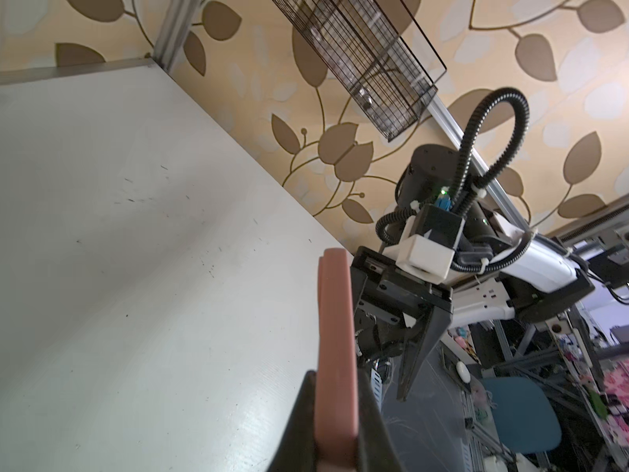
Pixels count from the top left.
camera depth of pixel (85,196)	414 millimeters
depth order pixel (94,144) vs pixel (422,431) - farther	pixel (422,431)
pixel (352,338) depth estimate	74 millimeters
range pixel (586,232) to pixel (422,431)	620 millimeters
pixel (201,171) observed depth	577 millimeters
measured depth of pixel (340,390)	66 millimeters
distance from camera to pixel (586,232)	608 millimeters
